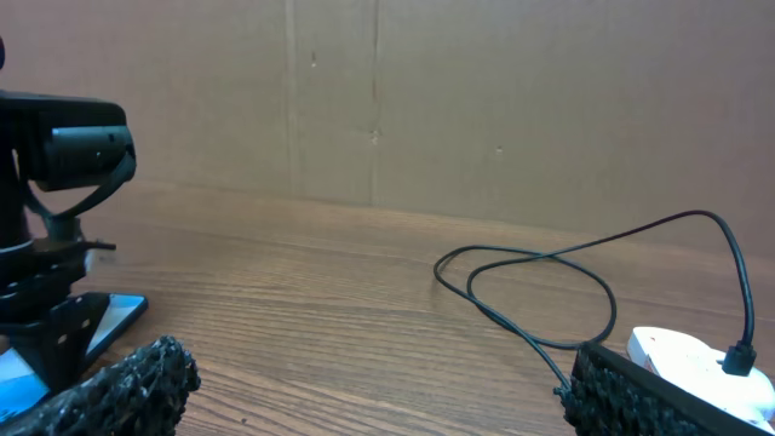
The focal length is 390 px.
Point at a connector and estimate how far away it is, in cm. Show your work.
Pixel: (741, 355)
Opposite edges: (734, 374), (744, 344)
Size in pixels = sqrt((744 - 734)^2 + (374 - 344)^2) = 32 px
Real size: about 2.2 cm
Distance = focal length * real size / size in pixels = 390 * 2.2 / 32 = 26.8 cm
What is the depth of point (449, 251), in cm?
52.1
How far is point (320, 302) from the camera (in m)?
0.417
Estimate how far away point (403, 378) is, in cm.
32.4
